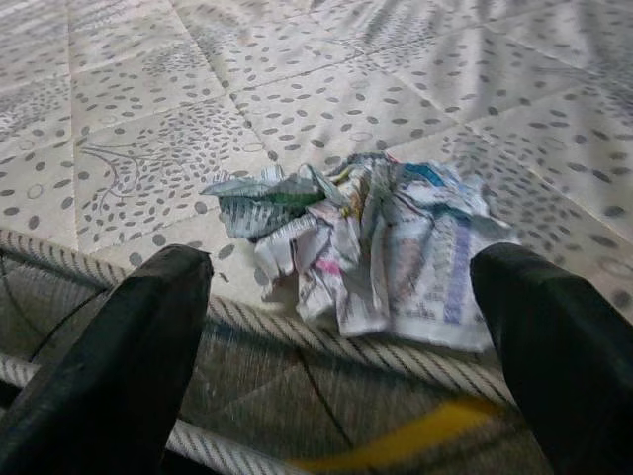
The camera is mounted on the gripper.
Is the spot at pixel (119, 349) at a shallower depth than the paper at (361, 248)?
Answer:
Yes
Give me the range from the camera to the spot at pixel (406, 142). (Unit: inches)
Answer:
~8 inches
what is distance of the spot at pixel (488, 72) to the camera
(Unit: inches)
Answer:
~10 inches
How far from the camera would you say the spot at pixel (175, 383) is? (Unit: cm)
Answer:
~8 centimetres
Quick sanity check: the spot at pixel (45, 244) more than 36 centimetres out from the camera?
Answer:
No
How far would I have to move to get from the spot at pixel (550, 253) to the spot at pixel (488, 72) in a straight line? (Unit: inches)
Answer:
~6 inches
